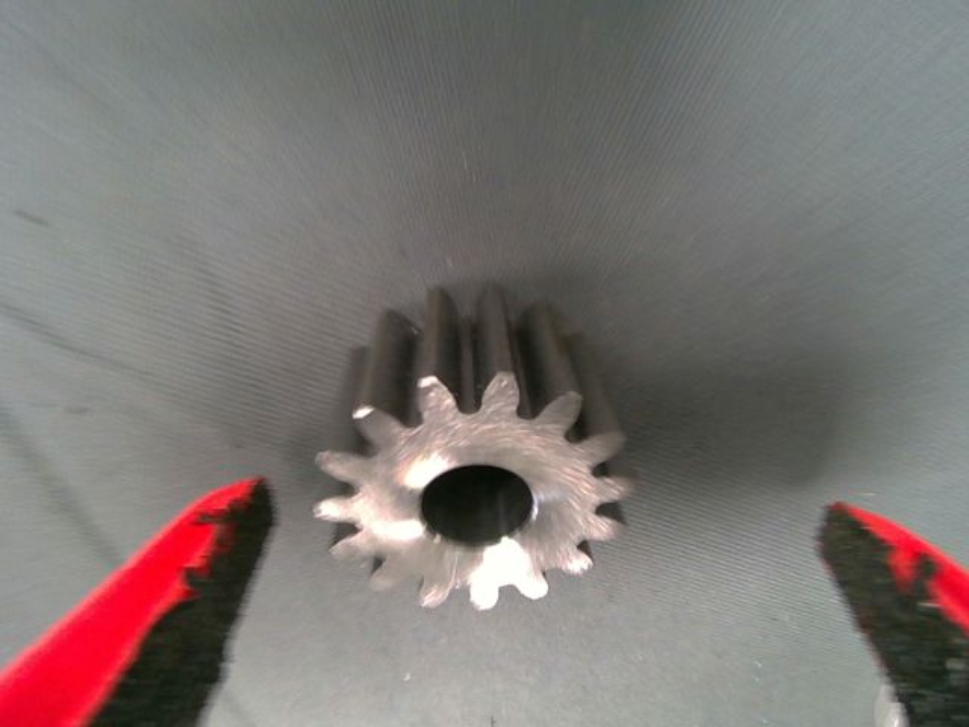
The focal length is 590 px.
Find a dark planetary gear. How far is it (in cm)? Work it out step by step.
Pixel: (473, 492)
Edge pixels: (420, 599), (551, 312)
Span in pixels = √((551 − 420)² + (599 − 312)²) = 315 px
Actual span ≈ 4.5 cm
Distance from the camera = focal length × actual span / span in pixels = 590 × 4.5 / 315 = 8.4 cm
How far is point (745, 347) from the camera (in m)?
0.096
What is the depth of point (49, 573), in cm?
11.5
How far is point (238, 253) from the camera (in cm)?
8.2
